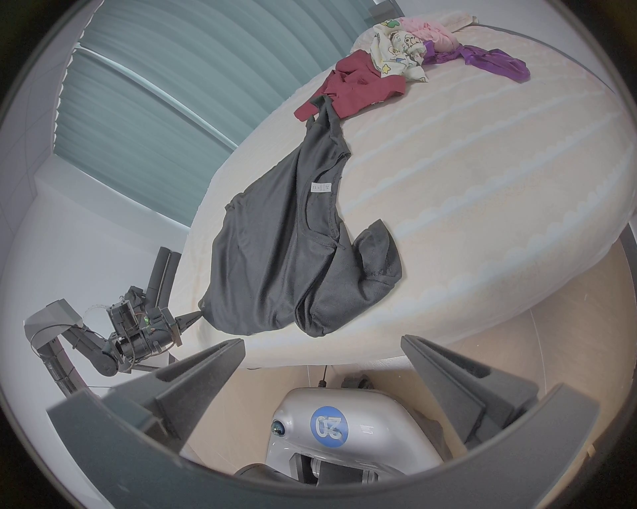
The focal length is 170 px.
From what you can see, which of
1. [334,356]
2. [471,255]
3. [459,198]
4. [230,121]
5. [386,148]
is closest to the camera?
[471,255]

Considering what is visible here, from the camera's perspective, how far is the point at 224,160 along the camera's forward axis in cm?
155.7

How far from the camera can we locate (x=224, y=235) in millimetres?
466

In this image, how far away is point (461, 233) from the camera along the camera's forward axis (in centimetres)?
13.4

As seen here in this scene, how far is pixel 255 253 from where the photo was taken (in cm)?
31.8

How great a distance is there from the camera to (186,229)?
223.8cm

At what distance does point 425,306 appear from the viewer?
13.8cm

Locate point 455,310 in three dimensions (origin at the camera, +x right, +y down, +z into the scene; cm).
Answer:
(12.3, 4.9, 12.5)

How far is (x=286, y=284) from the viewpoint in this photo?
234 mm

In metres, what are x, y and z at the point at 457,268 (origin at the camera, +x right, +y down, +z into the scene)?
(0.126, 0.012, 0.128)

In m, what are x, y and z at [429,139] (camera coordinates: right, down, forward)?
(0.157, -0.163, 0.187)

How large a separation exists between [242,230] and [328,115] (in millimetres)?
340

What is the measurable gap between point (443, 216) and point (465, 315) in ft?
0.324

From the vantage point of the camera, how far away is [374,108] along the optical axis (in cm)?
28.4

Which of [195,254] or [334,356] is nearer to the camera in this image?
[334,356]

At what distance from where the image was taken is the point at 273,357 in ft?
0.838

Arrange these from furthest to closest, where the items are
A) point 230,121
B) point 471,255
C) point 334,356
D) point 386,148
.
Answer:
point 230,121 → point 386,148 → point 334,356 → point 471,255

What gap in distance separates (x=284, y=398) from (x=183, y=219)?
9.094ft

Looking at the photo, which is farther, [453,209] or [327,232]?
[327,232]

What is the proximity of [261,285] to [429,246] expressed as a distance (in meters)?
0.228

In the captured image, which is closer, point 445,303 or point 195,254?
point 445,303

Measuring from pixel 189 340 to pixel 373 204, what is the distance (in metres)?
0.614

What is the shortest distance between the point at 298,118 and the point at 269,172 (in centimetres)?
23.0
